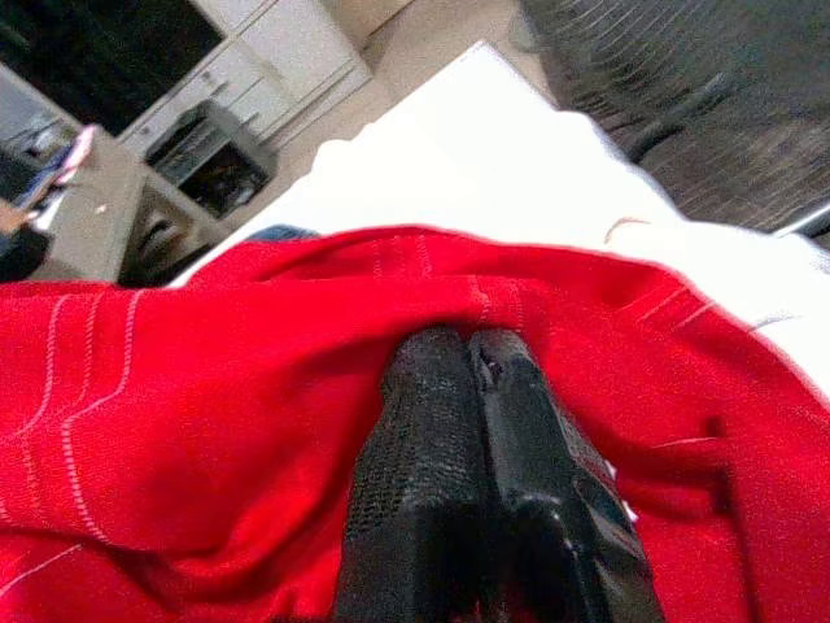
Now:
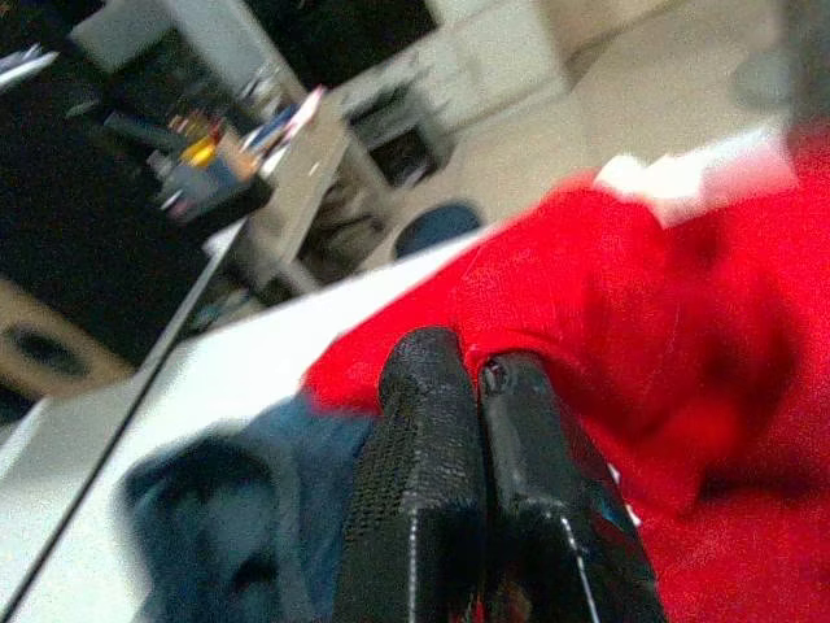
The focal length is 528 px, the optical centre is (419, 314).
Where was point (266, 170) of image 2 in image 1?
[43, 223]
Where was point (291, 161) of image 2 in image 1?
[70, 207]
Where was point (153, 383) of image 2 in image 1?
out of view
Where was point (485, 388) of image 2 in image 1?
on the gripper
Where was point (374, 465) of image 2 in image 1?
on the gripper
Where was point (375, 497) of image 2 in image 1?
on the gripper
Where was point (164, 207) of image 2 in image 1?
out of view
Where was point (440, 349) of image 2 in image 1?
on the gripper
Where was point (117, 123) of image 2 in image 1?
out of view
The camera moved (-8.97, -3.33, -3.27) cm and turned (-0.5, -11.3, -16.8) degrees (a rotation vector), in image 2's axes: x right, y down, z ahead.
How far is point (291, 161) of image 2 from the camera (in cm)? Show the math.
Match in image 1: (70, 207)
Lens distortion: small
Without the rotation = (70, 207) rotated by (0.5, 11.3, 16.8) degrees = (242, 139)
Disparity in x = 242 - 291 = -49 px
Pixels from centre = 242 - 419 = -177 px
Depth = (focal length * move right - pixels from centre * move ahead) / disparity = (528 * (-8.97) - (-177) * (-3.27)) / (-49) = (-4736.16 - 578.79) / (-49) = -5314.95 / (-49) = 108.5 cm
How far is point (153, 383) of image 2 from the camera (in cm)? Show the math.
Match in image 1: out of view, so can't triangulate
Depth by eye: about 68.0 cm
